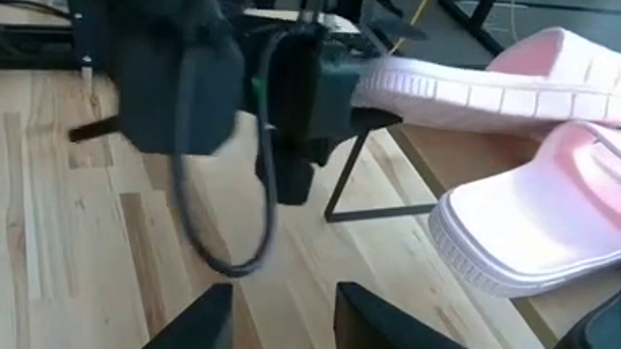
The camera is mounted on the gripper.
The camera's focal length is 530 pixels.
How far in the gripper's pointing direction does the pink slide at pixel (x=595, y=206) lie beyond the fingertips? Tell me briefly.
Roughly 23.6cm.
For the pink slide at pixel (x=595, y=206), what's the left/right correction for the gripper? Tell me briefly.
I'd say 22.7cm to the right.
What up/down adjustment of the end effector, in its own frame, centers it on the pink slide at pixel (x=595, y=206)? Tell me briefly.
Go 6.2cm down.
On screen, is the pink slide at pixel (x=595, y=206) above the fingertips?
Yes.
